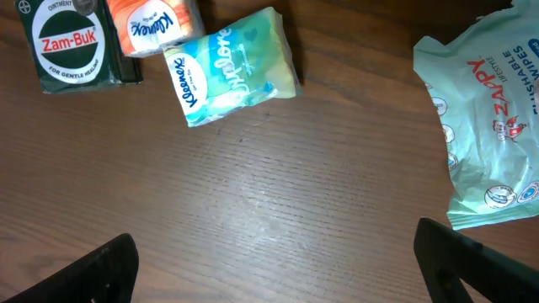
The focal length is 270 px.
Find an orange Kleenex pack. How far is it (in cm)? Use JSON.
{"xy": [156, 24], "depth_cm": 16.1}
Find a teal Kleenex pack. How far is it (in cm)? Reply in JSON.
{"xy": [232, 67], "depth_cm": 15.4}
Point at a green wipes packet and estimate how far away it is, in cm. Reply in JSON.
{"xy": [497, 126], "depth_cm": 13.6}
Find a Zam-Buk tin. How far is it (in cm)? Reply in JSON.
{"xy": [72, 45], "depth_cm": 17.8}
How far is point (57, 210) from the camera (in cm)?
24.8
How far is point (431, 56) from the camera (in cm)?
13.8
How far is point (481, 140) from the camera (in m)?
0.147
